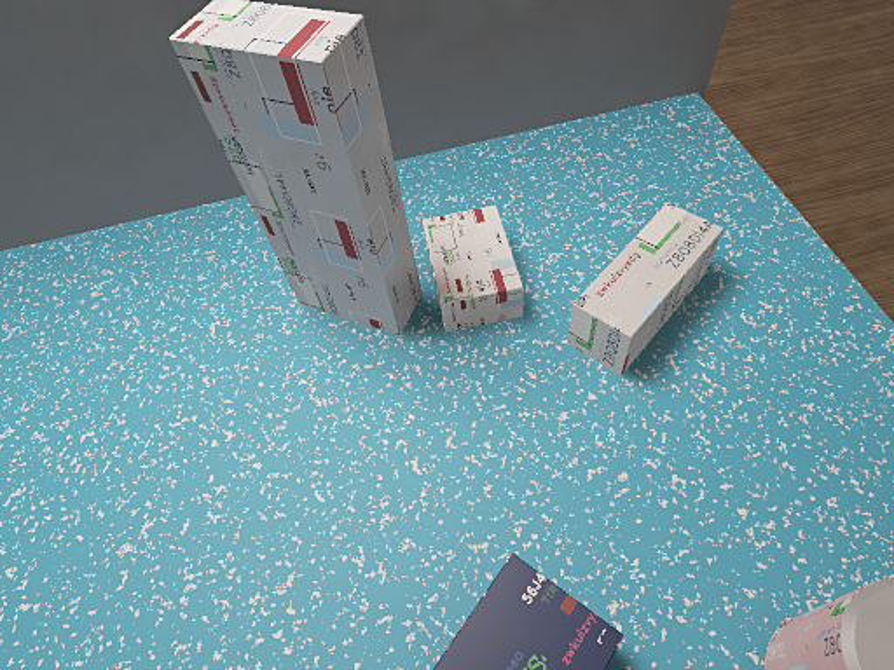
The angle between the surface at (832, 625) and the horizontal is 90 degrees.
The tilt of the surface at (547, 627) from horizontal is 0 degrees.
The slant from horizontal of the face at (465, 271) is 0 degrees.
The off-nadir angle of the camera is 35 degrees.
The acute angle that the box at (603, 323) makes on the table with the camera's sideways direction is 48 degrees.
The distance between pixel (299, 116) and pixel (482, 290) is 21 cm.
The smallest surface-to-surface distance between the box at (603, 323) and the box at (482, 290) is 5 cm.
